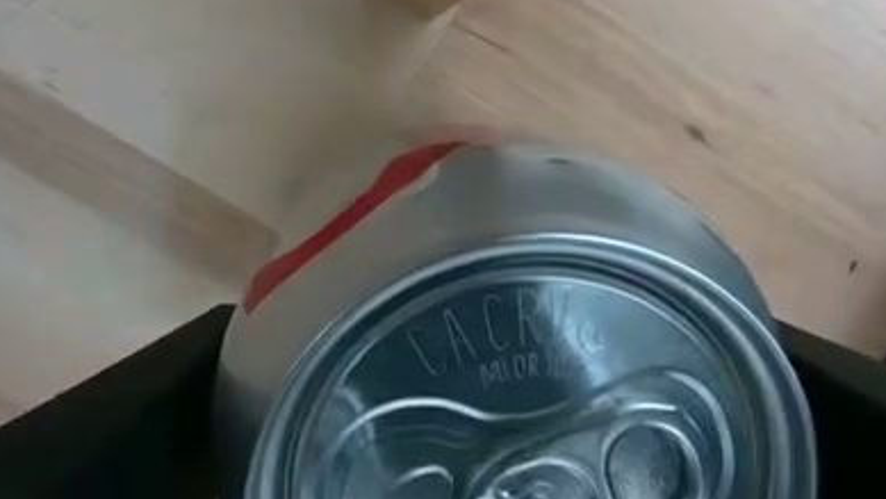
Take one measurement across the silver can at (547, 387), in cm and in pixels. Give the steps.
Real size: about 6.2 cm
Opposite edges: (219, 387), (798, 387)
Apparent size = 798 - 219 = 579 px
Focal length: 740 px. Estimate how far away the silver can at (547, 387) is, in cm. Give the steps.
Distance from the camera = focal length * real size / apparent size = 740 * 6.2 / 579 = 7.9 cm
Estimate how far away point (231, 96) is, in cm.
17.6
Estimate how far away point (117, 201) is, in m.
0.178
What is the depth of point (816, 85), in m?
0.186
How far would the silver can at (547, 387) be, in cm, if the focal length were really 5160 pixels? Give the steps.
Distance from the camera = focal length * real size / apparent size = 5160 * 6.2 / 579 = 55.3 cm
